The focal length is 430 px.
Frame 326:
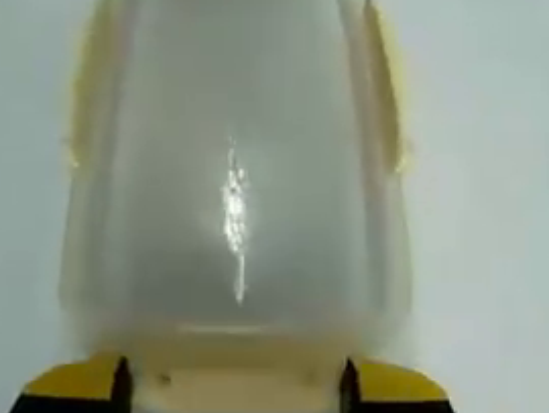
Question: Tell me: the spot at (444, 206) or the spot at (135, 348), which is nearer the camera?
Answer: The spot at (135, 348) is closest.

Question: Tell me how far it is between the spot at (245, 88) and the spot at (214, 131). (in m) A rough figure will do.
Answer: It comes to 0.02 m.

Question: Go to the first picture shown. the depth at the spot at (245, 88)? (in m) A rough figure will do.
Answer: I'd estimate 0.14 m.

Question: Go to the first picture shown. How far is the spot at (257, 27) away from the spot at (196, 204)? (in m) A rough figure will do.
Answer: Roughly 0.07 m.

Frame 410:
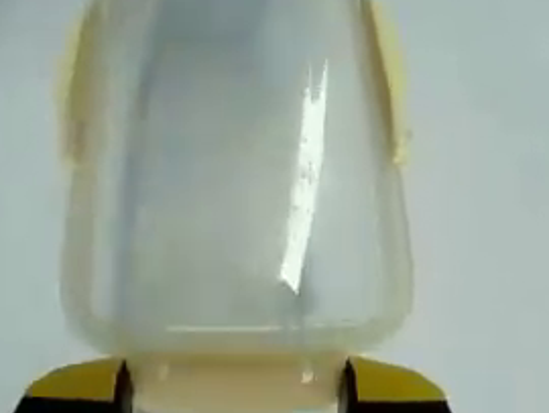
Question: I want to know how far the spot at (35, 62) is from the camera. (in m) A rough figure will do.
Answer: Estimated at 0.26 m.

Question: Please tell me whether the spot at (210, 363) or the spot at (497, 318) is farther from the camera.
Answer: My answer is the spot at (497, 318).

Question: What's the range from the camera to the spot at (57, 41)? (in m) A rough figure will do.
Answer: Estimated at 0.27 m.

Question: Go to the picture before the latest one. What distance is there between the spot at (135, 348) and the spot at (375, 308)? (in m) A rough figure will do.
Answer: approx 0.07 m

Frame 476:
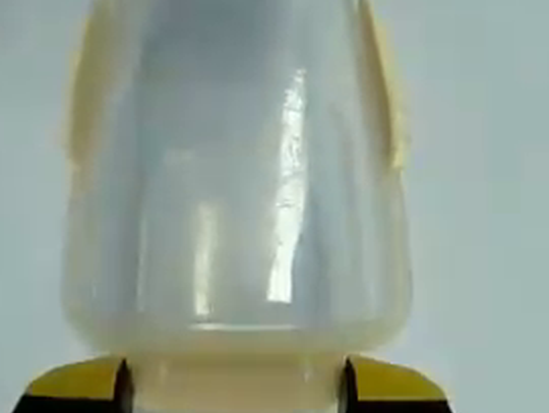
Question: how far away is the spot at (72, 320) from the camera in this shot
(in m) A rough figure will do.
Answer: Roughly 0.21 m from the viewpoint.

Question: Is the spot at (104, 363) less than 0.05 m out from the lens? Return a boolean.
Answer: false

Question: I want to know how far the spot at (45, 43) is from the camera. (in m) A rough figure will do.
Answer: It's 0.25 m away.

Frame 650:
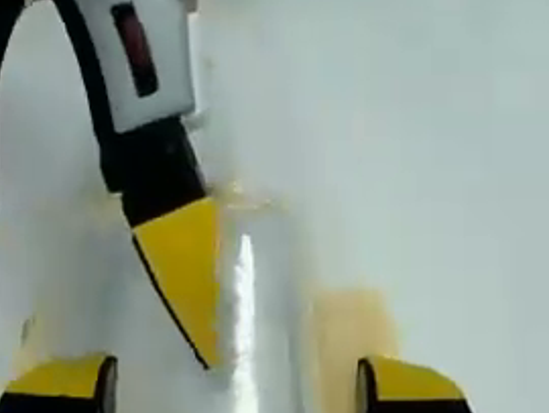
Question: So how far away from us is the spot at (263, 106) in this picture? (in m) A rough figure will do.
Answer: The spot at (263, 106) sits about 0.33 m away.

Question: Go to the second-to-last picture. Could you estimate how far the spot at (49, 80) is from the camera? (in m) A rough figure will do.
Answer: Looks like 0.24 m.

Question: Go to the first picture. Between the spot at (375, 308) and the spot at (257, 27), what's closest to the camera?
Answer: The spot at (375, 308) is closer to the camera.

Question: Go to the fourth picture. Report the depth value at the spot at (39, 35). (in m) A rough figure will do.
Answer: Around 0.41 m.

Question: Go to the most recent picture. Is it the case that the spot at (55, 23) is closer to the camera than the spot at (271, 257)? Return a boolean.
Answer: false

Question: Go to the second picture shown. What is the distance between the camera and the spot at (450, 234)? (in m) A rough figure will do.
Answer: The camera is 0.29 m from the spot at (450, 234).

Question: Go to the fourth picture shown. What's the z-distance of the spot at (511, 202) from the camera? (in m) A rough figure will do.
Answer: Roughly 0.28 m from the viewpoint.

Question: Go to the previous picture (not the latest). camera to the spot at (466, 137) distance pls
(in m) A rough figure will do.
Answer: Maybe 0.29 m.

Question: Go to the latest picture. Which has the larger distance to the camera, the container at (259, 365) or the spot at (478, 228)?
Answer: The spot at (478, 228) is the more distant one.

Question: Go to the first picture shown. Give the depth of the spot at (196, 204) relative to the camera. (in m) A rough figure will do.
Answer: Approximately 0.13 m.

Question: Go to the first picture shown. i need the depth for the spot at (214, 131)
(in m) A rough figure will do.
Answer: I'd say 0.13 m.

